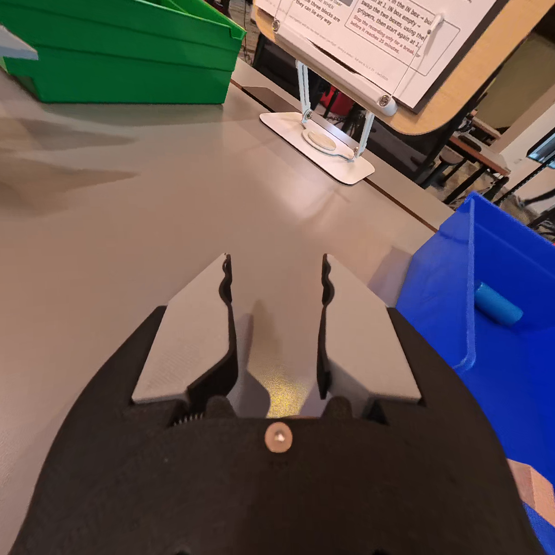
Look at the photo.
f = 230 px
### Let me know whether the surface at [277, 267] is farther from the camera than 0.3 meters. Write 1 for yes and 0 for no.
0

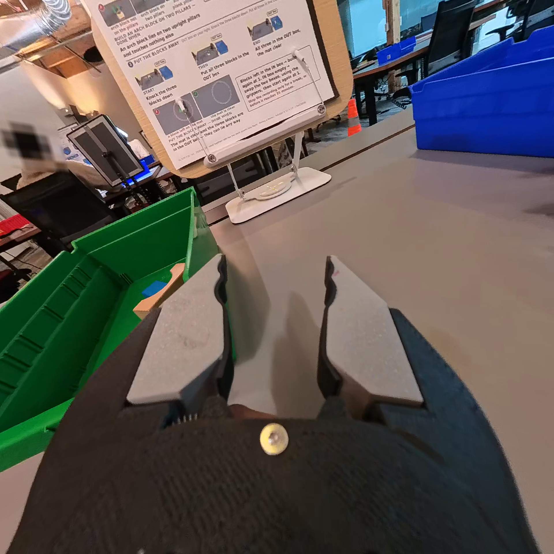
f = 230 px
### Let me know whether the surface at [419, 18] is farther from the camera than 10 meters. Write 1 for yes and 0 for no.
0

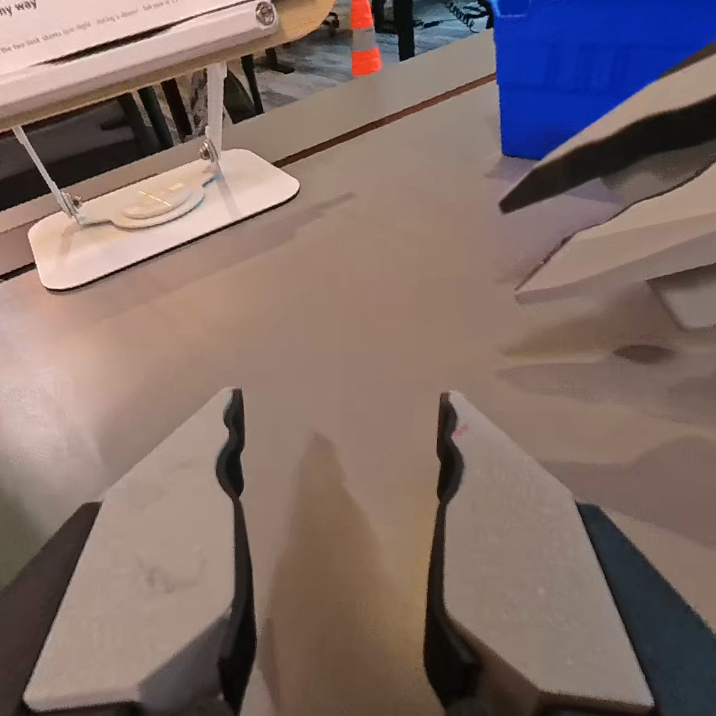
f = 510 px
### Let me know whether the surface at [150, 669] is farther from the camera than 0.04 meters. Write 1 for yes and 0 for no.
1

